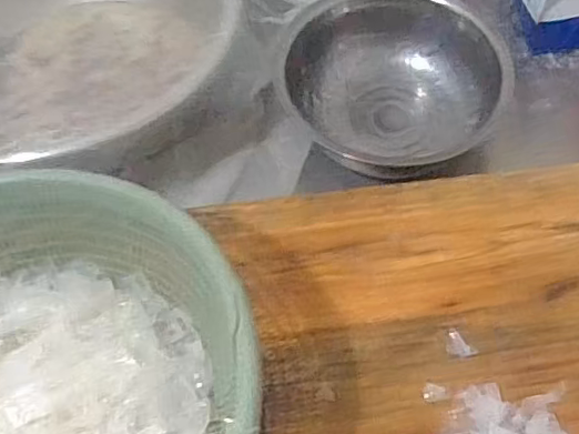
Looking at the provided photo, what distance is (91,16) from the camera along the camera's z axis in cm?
84.0

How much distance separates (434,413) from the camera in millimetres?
499

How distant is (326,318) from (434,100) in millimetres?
335

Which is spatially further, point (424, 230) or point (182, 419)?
point (424, 230)

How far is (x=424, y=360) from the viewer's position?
522 millimetres

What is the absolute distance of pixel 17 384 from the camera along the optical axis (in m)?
0.471

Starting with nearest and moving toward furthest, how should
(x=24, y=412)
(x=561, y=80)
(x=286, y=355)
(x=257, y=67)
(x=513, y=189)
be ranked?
(x=24, y=412)
(x=286, y=355)
(x=513, y=189)
(x=257, y=67)
(x=561, y=80)

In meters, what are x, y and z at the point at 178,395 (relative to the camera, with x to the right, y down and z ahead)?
(-0.075, 0.126, 0.474)

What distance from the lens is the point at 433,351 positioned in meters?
0.525

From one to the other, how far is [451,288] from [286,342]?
0.151 m

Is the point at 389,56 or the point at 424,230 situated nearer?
the point at 424,230

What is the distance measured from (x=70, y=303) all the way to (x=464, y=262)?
1.058ft

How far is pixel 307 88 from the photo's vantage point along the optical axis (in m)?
0.717

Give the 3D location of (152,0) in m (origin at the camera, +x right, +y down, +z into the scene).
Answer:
(-0.163, -0.266, 0.787)

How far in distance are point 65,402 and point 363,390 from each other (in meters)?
0.215

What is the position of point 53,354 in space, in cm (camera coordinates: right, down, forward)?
(-16.0, 9.5, 48.4)

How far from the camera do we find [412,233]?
573mm

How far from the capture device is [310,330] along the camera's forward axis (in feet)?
1.778

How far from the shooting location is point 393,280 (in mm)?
555

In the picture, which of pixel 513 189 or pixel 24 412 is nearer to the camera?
pixel 24 412

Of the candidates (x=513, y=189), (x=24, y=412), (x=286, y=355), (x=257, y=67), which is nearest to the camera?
(x=24, y=412)

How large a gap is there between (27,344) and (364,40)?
0.494 m

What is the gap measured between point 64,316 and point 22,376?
0.155 feet
